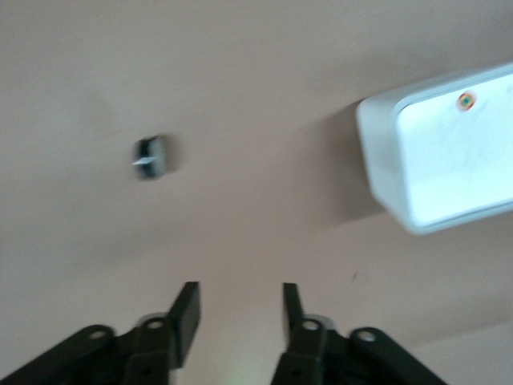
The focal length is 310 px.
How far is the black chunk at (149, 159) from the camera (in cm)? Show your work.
True span: about 5.2 cm
Edge pixels: (149, 137), (149, 179)
Apparent span = 179 - 137 = 42 px
Depth = focal length * true span / apparent span = 310 * 5.2 / 42 = 38.4 cm
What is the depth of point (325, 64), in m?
0.388
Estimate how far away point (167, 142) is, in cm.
41.6
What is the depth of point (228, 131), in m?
0.413
